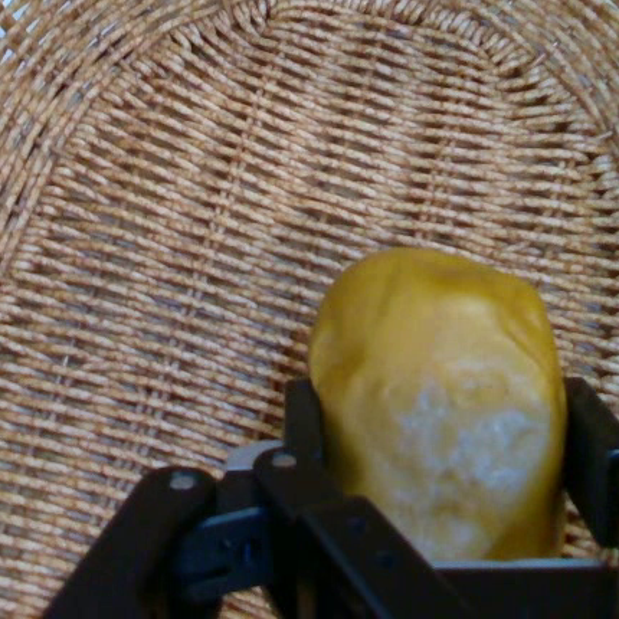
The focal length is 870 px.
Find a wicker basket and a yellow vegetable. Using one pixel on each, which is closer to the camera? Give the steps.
Wicker basket: pixel (108, 151), depth ≈ 26.2 cm
Yellow vegetable: pixel (435, 359), depth ≈ 16.1 cm
Compare the depths: 16.1 < 26.2
Closer to the camera: yellow vegetable
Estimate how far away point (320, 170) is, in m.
0.26
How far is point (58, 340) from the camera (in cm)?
24.6
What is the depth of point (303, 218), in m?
0.25
